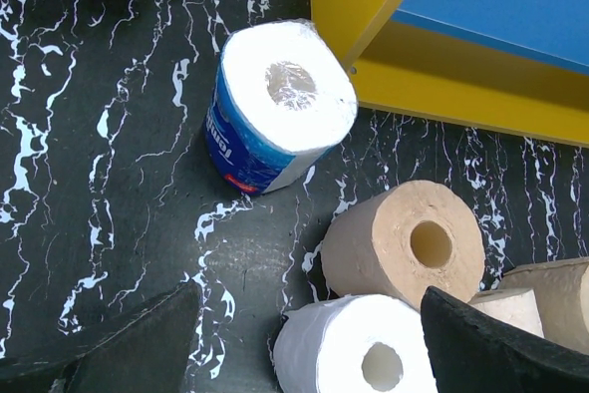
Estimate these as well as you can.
> Which side of centre would the round tan paper roll at (413, 238) appear on in a copy of this photo wrongly mirrored left-to-right twice, right or left?
right
> If this photo were printed across a two-page spread, which page would the round tan paper roll at (413, 238) be on, right or left?
right
> Suppose the image is mirrored top-to-bottom; is the round tan paper roll at (413, 238) then positioned lower in it than the white roll at (353, 366)?
yes
